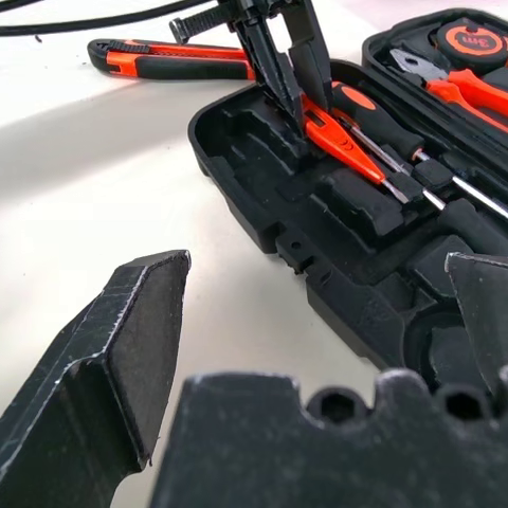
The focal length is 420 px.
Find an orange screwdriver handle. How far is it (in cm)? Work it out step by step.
Pixel: (325, 131)
Edges: (329, 153), (348, 135)
Apparent size = sqrt((348 - 329)^2 + (153 - 135)^2) = 26 px
Physical size: about 1.7 cm
Distance from the camera = focal length * physical size / apparent size = 420 * 1.7 / 26 = 27.5 cm
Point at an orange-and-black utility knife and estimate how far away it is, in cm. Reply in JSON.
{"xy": [132, 58], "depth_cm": 32.2}
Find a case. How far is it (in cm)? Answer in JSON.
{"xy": [370, 253], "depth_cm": 23.3}
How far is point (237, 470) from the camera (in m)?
0.04
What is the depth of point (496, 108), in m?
0.28
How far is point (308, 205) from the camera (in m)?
0.25
